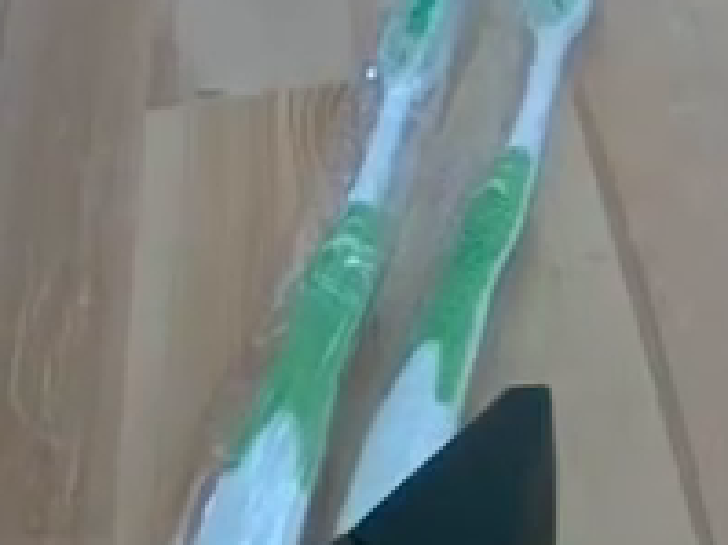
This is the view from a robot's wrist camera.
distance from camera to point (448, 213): 22.0 centimetres.
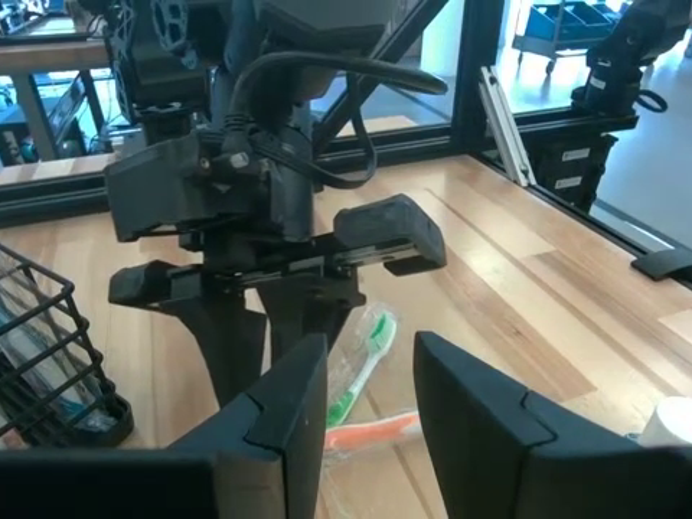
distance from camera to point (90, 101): 255.8 centimetres.
